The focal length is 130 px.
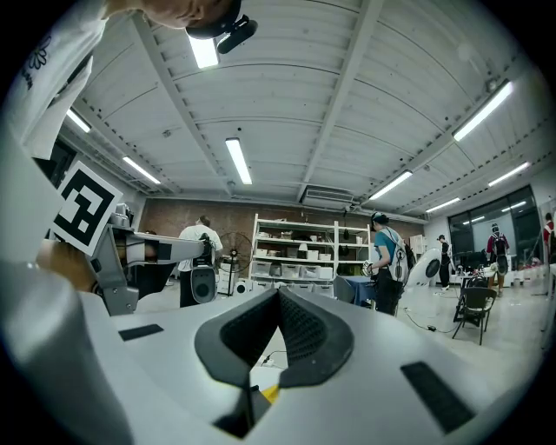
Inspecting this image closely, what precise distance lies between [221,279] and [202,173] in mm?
2587

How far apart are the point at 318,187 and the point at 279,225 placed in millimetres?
1321

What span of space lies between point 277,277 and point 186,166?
332.8 centimetres

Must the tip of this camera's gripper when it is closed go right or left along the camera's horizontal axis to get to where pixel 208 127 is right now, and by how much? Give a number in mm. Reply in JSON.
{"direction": "left", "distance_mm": 1098}

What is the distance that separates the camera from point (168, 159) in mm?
2292

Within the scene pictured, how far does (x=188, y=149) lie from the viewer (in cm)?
208.7

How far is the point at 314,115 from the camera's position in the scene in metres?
1.411

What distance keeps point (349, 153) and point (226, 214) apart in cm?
332.6

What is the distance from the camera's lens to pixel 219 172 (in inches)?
106.07

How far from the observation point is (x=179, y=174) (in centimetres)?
289.0

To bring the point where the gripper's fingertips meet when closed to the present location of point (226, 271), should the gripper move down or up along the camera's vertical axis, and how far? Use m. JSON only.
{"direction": "down", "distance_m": 0.966}

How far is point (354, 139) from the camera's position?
167.8 centimetres

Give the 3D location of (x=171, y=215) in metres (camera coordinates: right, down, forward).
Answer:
(-3.433, -0.261, 3.505)

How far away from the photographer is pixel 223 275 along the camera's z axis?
2.692 m

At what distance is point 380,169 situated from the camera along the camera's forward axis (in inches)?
86.68

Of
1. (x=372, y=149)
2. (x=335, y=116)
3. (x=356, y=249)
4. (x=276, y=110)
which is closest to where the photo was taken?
(x=335, y=116)

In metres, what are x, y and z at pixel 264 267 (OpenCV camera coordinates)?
(-0.309, 0.923, 2.716)

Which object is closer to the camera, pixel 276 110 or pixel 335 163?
pixel 276 110

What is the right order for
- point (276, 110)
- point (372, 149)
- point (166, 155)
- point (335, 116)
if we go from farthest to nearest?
point (166, 155) > point (372, 149) > point (276, 110) > point (335, 116)

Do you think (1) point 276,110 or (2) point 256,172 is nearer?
(1) point 276,110

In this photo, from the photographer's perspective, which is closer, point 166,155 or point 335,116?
point 335,116

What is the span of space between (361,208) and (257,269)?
3443 mm

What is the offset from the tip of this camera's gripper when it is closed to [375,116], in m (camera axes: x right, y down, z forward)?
(1.293, -1.481, 1.105)

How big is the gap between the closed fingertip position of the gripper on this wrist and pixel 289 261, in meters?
3.014

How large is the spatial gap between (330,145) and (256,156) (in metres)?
1.349

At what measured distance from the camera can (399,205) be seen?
3.427m

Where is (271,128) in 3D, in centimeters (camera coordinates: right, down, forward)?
(-11.2, -142.9, 169.7)
